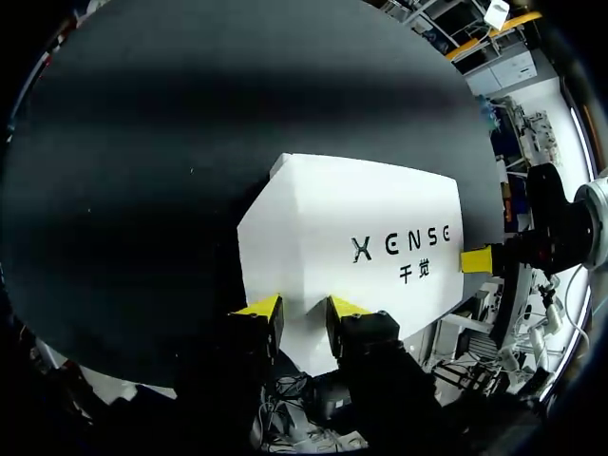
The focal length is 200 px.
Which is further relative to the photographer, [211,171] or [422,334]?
[422,334]

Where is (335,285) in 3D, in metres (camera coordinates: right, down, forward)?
(0.018, 0.037, 0.115)

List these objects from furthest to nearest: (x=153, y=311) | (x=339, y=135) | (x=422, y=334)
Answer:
(x=422, y=334) > (x=339, y=135) > (x=153, y=311)

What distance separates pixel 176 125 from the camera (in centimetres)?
11.8

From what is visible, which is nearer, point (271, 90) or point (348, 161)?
point (348, 161)

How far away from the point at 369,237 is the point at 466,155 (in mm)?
338

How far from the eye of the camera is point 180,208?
11.9cm

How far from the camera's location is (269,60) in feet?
0.484

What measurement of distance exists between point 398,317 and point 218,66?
0.271m

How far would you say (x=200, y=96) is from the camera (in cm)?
12.5

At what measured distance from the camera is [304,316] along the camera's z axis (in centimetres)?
10.6

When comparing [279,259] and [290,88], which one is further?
[290,88]

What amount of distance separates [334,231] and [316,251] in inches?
0.65

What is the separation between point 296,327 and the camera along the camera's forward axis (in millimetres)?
107

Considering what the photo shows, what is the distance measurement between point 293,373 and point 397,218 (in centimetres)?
15.8

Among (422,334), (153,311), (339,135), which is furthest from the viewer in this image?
(422,334)

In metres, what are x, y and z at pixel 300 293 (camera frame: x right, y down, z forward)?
(-0.003, 0.039, 0.107)

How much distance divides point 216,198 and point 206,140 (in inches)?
1.80

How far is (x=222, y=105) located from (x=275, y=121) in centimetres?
4.7

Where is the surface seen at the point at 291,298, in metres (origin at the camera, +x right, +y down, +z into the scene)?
(-0.008, 0.043, 0.109)

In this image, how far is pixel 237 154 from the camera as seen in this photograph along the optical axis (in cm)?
13.5

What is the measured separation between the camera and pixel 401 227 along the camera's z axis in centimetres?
13.9

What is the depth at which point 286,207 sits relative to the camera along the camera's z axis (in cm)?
11.3
